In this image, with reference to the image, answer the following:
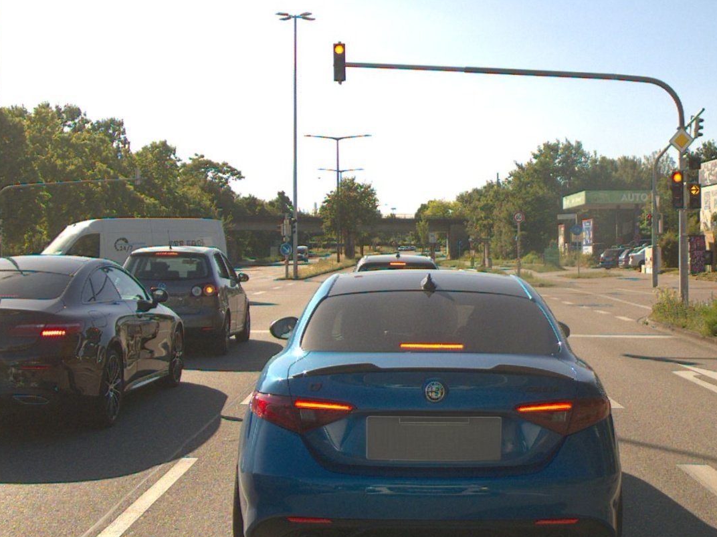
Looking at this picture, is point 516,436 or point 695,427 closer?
point 516,436

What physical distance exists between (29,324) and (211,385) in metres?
4.14

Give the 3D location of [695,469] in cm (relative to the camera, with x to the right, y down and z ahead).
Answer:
(246, 140, 778)

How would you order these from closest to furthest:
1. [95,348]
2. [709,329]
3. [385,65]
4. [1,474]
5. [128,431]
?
[1,474] → [95,348] → [128,431] → [709,329] → [385,65]

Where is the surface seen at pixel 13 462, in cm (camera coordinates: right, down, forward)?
(-252, 135, 810)

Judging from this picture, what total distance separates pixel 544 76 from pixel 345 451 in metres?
20.9

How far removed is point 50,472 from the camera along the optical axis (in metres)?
7.78

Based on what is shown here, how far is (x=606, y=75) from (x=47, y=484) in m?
19.6

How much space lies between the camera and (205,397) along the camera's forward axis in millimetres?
11672

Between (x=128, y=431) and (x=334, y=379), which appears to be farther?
(x=128, y=431)

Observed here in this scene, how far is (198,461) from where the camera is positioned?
26.4ft

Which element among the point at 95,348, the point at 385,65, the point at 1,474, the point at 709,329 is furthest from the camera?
the point at 385,65

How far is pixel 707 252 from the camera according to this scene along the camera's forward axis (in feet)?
178

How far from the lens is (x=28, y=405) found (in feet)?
28.7

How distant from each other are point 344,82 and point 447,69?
2398mm

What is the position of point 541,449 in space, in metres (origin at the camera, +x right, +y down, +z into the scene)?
(0.78, 0.74, 4.58)

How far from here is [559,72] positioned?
2447cm

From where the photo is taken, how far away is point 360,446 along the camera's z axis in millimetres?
4588

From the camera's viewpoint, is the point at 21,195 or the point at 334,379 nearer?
the point at 334,379

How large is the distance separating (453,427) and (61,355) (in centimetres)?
479

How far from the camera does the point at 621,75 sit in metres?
24.4

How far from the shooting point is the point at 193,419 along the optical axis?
10.1 m

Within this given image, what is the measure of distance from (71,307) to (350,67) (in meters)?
16.4
